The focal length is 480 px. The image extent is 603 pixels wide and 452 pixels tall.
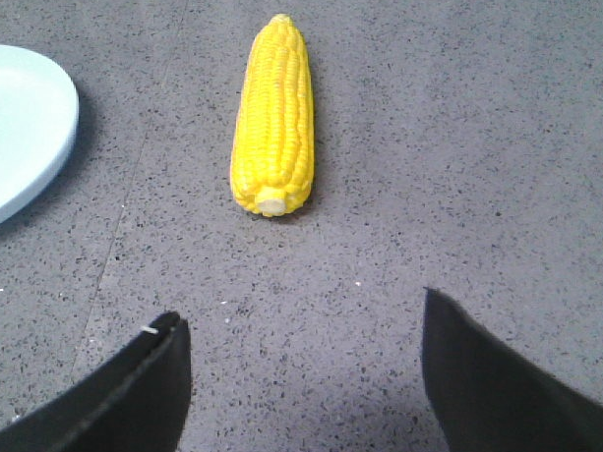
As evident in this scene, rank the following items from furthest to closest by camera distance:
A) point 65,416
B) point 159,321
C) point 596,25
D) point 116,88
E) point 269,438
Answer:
point 596,25
point 116,88
point 269,438
point 159,321
point 65,416

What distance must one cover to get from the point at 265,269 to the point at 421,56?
0.741 feet

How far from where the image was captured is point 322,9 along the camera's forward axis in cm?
42.4

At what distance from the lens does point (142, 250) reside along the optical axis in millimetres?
292

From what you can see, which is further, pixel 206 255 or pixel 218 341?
pixel 206 255

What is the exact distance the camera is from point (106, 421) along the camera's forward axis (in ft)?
0.240

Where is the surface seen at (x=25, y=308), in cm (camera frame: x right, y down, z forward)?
(-15.3, 4.5, 27.2)

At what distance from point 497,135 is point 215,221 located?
0.672 feet

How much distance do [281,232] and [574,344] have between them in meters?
0.172

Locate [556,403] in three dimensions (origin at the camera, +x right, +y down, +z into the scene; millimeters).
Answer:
(38, 26, 73)

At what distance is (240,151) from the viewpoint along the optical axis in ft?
0.932

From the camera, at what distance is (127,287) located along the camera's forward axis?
279 mm

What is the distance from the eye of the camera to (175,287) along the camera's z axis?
279mm

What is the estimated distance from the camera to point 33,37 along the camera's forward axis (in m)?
0.401

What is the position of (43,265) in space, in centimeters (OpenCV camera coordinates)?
(-15.1, 2.3, 28.7)

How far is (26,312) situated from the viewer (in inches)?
10.66

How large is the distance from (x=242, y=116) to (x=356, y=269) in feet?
0.390

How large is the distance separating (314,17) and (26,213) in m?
0.277

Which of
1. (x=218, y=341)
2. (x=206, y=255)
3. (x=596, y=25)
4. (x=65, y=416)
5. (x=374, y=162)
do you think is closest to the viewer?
(x=65, y=416)

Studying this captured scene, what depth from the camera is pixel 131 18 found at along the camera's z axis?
416 mm

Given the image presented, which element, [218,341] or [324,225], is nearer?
[218,341]

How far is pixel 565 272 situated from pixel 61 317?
28.5 cm
